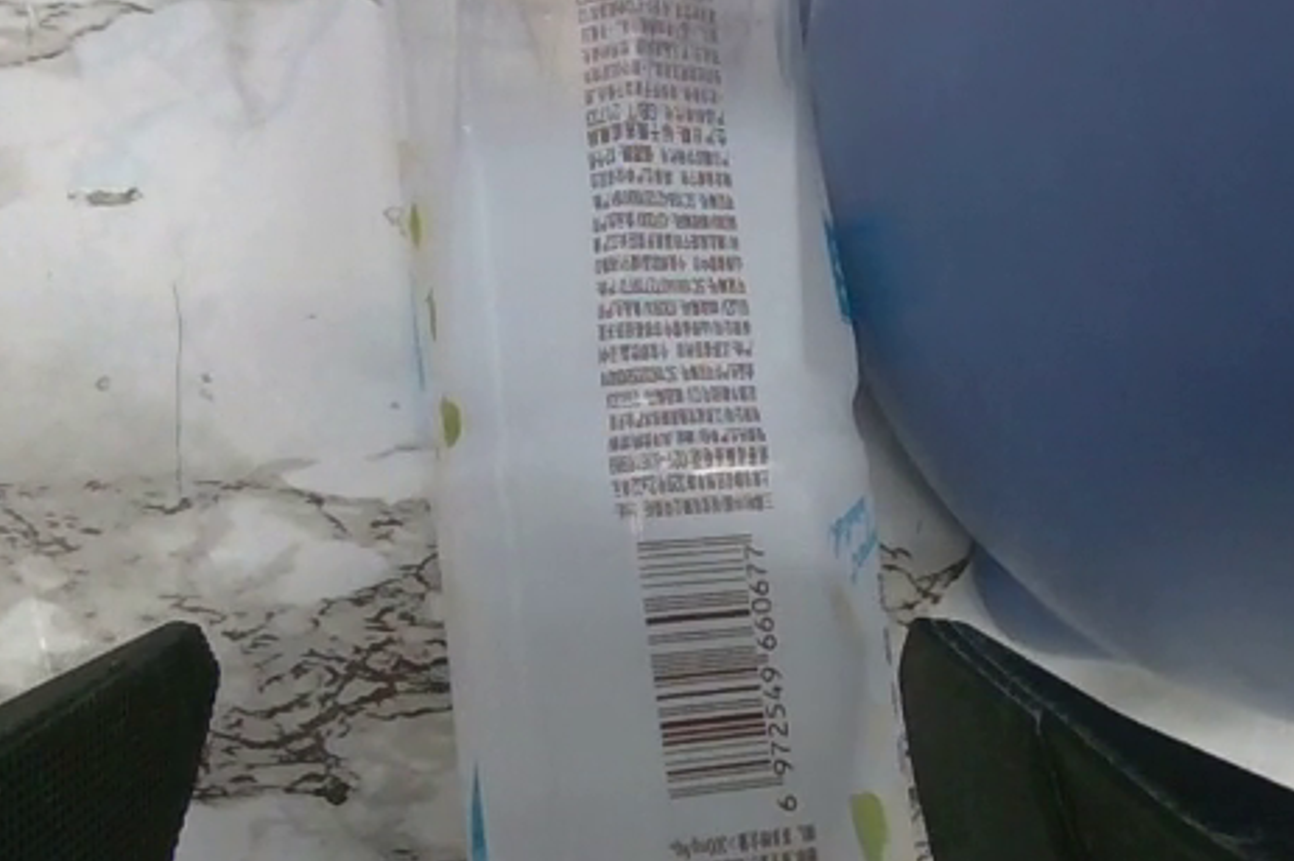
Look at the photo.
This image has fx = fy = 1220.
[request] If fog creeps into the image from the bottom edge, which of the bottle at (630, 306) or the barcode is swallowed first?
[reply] the barcode
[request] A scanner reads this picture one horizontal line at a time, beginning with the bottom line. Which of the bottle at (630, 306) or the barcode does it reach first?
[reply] the barcode
